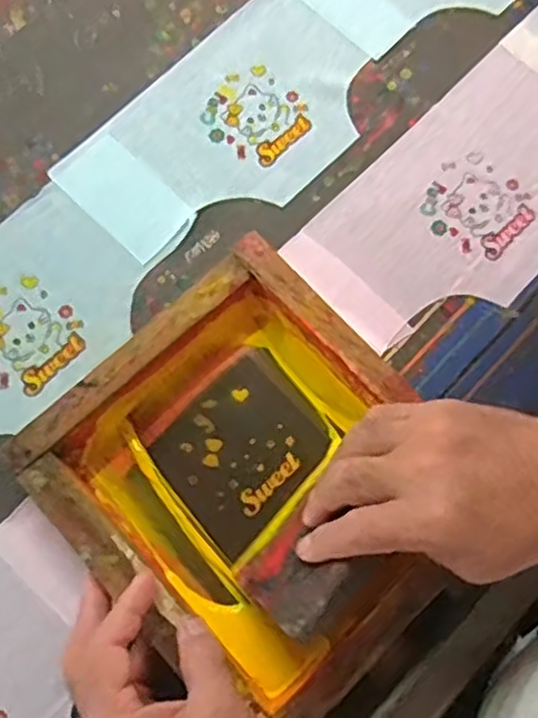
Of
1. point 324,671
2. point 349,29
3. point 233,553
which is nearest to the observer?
point 324,671

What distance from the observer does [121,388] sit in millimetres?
480

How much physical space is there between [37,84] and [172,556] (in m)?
0.39

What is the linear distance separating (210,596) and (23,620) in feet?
0.40

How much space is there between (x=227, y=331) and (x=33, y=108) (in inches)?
9.86

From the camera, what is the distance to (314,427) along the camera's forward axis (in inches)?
20.15

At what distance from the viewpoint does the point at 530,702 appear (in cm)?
41.9

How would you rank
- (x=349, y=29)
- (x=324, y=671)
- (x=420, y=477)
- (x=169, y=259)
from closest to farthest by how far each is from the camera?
(x=420, y=477)
(x=324, y=671)
(x=169, y=259)
(x=349, y=29)

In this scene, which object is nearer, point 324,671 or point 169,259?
point 324,671

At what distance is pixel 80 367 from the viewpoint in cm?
52.4

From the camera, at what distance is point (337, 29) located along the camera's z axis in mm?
608

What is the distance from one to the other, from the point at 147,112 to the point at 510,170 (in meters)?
0.29

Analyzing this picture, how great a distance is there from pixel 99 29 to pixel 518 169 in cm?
36.5

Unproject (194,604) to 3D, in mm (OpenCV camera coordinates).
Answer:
(-49, 162, 481)

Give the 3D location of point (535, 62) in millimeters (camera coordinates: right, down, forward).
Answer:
(223, -248, 595)

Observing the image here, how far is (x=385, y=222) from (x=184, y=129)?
178 millimetres

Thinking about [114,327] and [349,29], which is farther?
[349,29]

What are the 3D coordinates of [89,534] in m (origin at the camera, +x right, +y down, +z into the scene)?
(-0.110, 0.108, 0.448)

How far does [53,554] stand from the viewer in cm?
49.4

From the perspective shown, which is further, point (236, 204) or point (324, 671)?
point (236, 204)

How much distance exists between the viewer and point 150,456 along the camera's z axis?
50.7cm

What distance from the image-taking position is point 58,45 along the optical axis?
0.60 metres

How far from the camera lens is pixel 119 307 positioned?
0.54 meters
